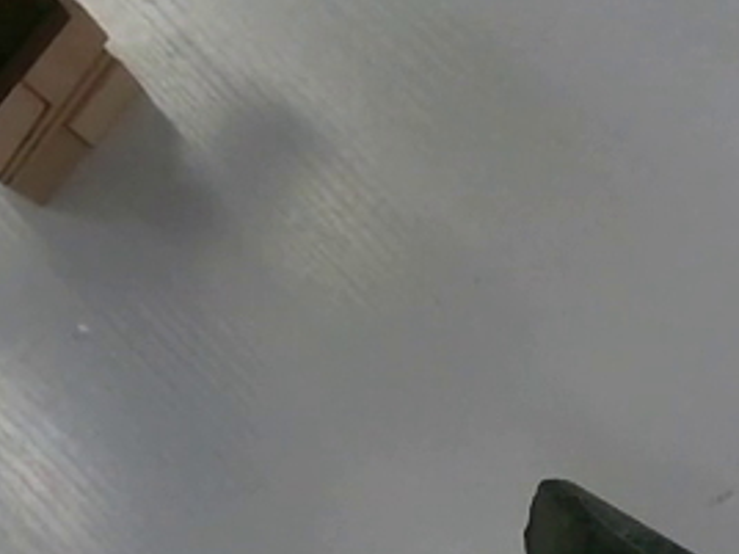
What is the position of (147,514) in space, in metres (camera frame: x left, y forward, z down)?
(0.082, 0.387, 0.087)

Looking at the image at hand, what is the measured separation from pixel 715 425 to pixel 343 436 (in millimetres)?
127

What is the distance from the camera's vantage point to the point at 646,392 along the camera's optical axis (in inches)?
15.08

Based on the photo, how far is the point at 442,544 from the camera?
37.9cm

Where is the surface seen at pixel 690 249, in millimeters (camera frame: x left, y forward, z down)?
(-110, 389, -9)

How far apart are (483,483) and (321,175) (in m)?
0.126

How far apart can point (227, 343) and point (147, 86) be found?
4.05 inches

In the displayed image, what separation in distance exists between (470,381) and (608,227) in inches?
2.84

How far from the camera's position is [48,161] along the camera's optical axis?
0.387m

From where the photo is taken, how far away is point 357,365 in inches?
15.38

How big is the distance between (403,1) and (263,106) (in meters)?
0.064

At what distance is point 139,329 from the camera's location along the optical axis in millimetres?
398

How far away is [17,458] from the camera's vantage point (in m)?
0.394

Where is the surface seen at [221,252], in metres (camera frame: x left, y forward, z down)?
(0.055, 0.400, -0.009)

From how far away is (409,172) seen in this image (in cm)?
40.0

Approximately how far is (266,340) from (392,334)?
4.6cm

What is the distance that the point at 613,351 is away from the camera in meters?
0.386

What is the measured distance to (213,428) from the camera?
1.281ft
